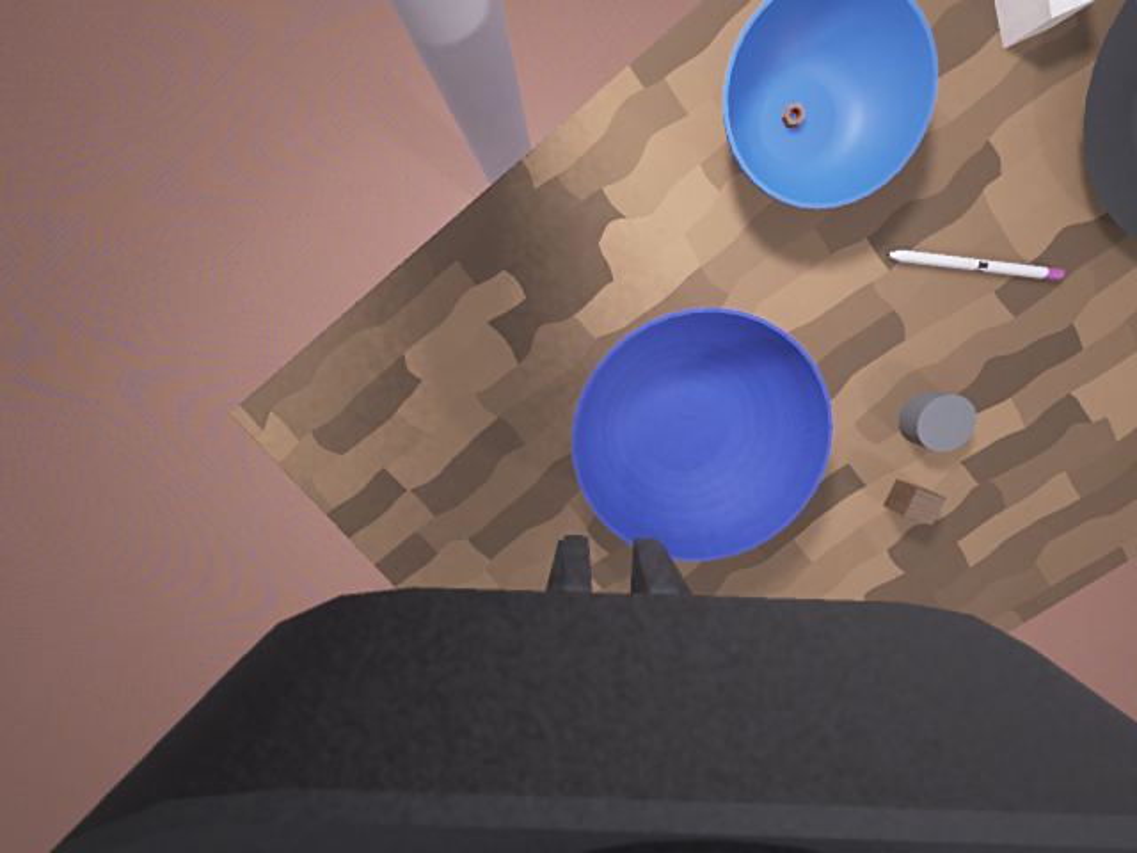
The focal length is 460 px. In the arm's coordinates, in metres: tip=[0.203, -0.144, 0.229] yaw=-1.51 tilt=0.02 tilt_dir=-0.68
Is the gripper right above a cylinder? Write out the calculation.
Cylinder: pixel (937, 420)
Spot straight below the gripper: (580, 407)
Gap right in the picture ≈ 0.293 m
Gap up in the picture ≈ -0.010 m
Picture right, in the arm's axes = (cos(yaw), sin(yaw)) = (cos(-1.51), sin(-1.51)) = (0.061, -0.998)
Picture up, in the arm's axes = (-sin(yaw), cos(yaw)) = (0.998, 0.061)
Move = gap right × picture right + gap up × picture up = 0.293 × (0.061, -0.998) + (-0.010) × (0.998, 0.061) = (0.008, -0.293) m
Target = tip + move = (0.203, -0.144) + (0.008, -0.293) = (0.211, -0.437) m
Distance to move = √(0.008² + (-0.293)²) = 0.293 m
Lined up (within 0.02 m)? 0.293 ≥ 0.02, so no
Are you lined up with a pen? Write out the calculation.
Pen: pixel (977, 265)
Spot straight below the gripper: (580, 407)
Gap right in the picture ≈ 0.312 m
Gap up in the picture ≈ 0.113 m
Picture right, in the arm's axes = (cos(yaw), sin(yaw)) = (cos(-1.51), sin(-1.51)) = (0.061, -0.998)
Picture up, in the arm's axes = (-sin(yaw), cos(yaw)) = (0.998, 0.061)
Move = gap right × picture right + gap up × picture up = 0.312 × (0.061, -0.998) + 0.113 × (0.998, 0.061) = (0.132, -0.304) m
Target = tip + move = (0.203, -0.144) + (0.132, -0.304) = (0.335, -0.448) m
Distance to move = √(0.132² + (-0.304)²) = 0.331 m
Lined up (within 0.02 m)? 0.331 ≥ 0.02, so no
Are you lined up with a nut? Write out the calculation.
Nut: pixel (798, 116)
Spot straight below the gripper: (580, 407)
Gap right in the picture ≈ 0.156 m
Gap up in the picture ≈ 0.215 m
Picture right, in the arm's axes = (cos(yaw), sin(yaw)) = (cos(-1.51), sin(-1.51)) = (0.061, -0.998)
Picture up, in the arm's axes = (-sin(yaw), cos(yaw)) = (0.998, 0.061)
Move = gap right × picture right + gap up × picture up = 0.156 × (0.061, -0.998) + 0.215 × (0.998, 0.061) = (0.224, -0.143) m
Target = tip + move = (0.203, -0.144) + (0.224, -0.143) = (0.427, -0.287) m
Distance to move = √(0.224² + (-0.143)²) = 0.266 m
Lined up (within 0.02 m)? 0.266 ≥ 0.02, so no
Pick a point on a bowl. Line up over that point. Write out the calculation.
Bowl: pixel (702, 432)
Spot straight below the gripper: (580, 407)
Gap right in the picture ≈ 0.107 m
Gap up in the picture ≈ -0.029 m
Picture right, in the arm's axes = (cos(yaw), sin(yaw)) = (cos(-1.51), sin(-1.51)) = (0.061, -0.998)
Picture up, in the arm's axes = (-sin(yaw), cos(yaw)) = (0.998, 0.061)
Move = gap right × picture right + gap up × picture up = 0.107 × (0.061, -0.998) + (-0.029) × (0.998, 0.061) = (-0.022, -0.109) m
Target = tip + move = (0.203, -0.144) + (-0.022, -0.109) = (0.181, -0.253) m
Distance to move = √((-0.022)² + (-0.109)²) = 0.111 m
Lined up before moving (within 0.02 m)? 0.111 ≥ 0.02, so no
